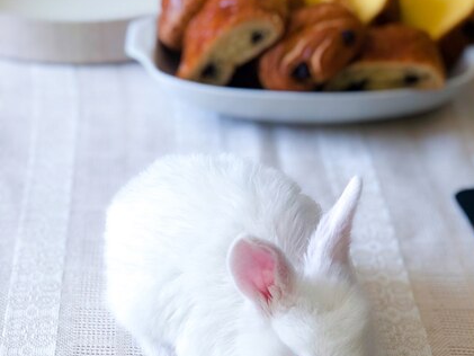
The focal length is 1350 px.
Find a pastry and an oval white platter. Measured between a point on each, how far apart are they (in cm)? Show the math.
Pastry: at (393, 61), depth ≈ 97.6 cm
Oval white platter: at (294, 101), depth ≈ 98.0 cm
Gap across the image ≈ 7.7 cm
Depth gap = 98.0 - 97.6 = 0.4 cm
Straight-line distance = √(gap across the image² + depth gap²) = √(7.7² + 0.4²) = 7.7 cm
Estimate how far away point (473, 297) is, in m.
0.865
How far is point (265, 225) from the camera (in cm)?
76.4
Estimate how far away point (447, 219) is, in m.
0.938
